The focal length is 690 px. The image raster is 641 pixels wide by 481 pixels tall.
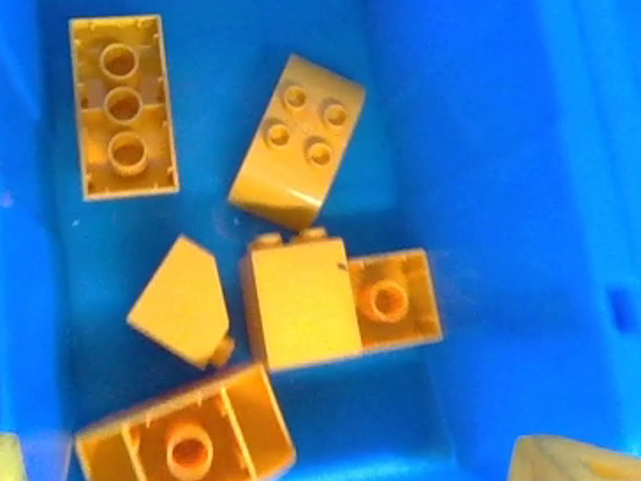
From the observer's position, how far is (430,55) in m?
0.237

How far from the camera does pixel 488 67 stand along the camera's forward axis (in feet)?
0.669

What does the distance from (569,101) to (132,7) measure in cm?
16.7

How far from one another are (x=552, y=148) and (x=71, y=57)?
17.3 centimetres

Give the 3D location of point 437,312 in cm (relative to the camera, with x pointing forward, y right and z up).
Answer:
(25.0, 4.1, -2.5)

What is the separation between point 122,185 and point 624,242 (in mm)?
159

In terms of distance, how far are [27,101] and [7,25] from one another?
27mm

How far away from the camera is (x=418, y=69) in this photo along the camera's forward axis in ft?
0.810

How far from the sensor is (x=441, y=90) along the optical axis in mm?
233

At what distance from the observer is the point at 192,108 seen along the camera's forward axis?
26.0cm

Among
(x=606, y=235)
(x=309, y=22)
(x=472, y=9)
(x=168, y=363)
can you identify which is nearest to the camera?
(x=606, y=235)

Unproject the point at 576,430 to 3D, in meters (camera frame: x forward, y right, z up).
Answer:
(0.186, 0.065, -0.049)

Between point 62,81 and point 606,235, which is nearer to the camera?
point 606,235

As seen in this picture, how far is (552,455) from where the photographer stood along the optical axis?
85 mm

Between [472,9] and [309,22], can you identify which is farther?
[309,22]

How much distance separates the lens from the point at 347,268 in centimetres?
23.5

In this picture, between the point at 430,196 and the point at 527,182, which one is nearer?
the point at 527,182

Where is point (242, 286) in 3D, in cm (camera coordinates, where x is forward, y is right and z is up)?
(25.0, -2.9, -1.6)

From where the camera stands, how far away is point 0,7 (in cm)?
16.6

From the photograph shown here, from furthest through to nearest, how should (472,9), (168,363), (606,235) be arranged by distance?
(168,363)
(472,9)
(606,235)

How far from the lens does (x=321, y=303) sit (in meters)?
0.230

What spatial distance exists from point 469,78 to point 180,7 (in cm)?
11.9

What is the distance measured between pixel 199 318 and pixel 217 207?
5.2 centimetres
